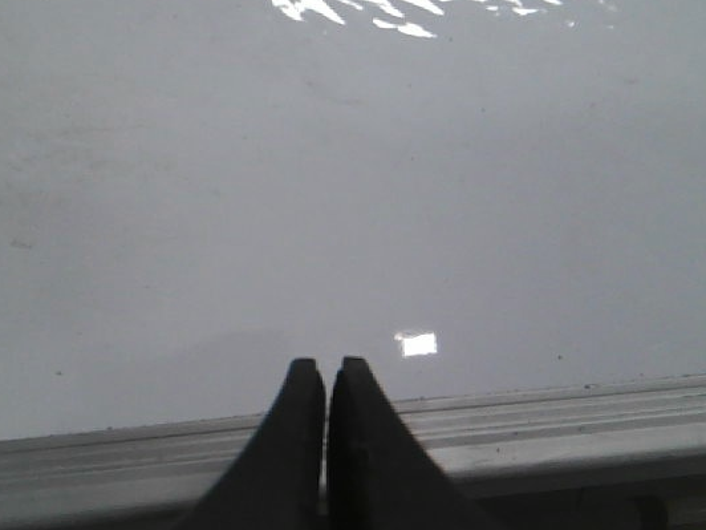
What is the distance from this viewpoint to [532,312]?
0.191 m

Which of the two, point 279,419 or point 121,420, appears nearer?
point 279,419

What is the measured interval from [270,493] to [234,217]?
11.7 cm

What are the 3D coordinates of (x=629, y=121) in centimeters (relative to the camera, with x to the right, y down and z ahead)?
(8.6, -4.5, 20.7)

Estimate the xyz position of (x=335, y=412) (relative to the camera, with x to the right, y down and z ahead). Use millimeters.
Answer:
(-3, 22, 99)

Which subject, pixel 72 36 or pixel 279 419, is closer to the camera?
pixel 279 419

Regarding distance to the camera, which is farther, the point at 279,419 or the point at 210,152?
the point at 210,152

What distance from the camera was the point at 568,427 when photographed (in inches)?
7.06

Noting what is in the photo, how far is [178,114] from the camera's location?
18.4 cm

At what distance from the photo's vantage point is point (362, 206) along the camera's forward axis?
0.188m

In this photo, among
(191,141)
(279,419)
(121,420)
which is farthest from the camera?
(191,141)

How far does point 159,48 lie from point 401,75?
72mm

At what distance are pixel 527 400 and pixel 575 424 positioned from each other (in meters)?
0.013

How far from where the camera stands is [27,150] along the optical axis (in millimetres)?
176

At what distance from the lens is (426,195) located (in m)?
0.192

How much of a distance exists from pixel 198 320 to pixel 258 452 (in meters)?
0.096

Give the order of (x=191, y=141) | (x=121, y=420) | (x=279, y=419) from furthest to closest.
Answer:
(x=191, y=141)
(x=121, y=420)
(x=279, y=419)

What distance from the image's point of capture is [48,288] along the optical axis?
6.79 inches

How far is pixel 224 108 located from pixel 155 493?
0.340 feet

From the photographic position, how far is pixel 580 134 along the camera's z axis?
0.204 meters

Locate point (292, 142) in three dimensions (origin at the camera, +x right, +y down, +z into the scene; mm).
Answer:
(-18, -36, 188)

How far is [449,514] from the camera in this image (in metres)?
0.073

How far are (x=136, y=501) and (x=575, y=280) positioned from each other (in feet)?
0.434
